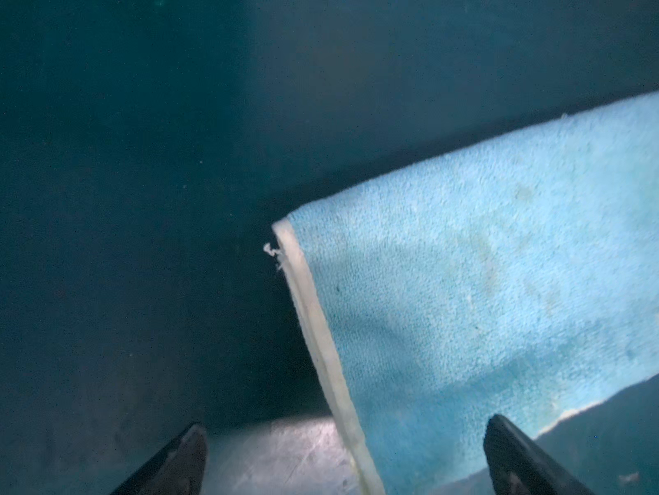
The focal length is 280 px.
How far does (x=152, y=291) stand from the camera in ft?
0.402

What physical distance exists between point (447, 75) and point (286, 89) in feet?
0.271

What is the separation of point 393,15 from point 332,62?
0.132ft

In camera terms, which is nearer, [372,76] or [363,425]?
[363,425]

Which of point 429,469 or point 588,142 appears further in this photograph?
point 588,142

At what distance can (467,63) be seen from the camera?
0.146 m

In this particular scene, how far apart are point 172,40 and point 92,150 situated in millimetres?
56

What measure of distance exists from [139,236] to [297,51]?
10.6 cm

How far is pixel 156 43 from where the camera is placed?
0.426 feet

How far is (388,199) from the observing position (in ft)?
0.389

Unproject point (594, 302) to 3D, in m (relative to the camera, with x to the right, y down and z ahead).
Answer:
(0.133, 0.026, 0.129)

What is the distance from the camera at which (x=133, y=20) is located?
12.9cm

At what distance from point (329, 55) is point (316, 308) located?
0.112 m

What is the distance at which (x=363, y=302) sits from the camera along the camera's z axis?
117mm

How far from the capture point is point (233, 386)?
0.404 feet

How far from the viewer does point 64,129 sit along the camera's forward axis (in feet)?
0.405

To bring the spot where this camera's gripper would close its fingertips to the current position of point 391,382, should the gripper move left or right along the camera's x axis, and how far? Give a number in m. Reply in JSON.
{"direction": "right", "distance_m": 0.023}

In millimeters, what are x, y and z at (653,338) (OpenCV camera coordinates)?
(169, 44, 131)

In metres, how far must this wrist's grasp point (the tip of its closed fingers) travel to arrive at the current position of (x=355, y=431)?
0.028

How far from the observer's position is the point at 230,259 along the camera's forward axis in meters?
0.127

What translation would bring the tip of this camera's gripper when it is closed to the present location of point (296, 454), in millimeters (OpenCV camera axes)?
(-20, 33, 34)

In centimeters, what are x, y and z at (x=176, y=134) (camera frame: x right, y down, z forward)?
(-6.6, -4.5, 12.8)

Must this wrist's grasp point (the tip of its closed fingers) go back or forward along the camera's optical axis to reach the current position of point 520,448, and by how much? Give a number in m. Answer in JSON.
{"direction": "back", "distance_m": 0.022}

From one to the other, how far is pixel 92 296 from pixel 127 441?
59mm
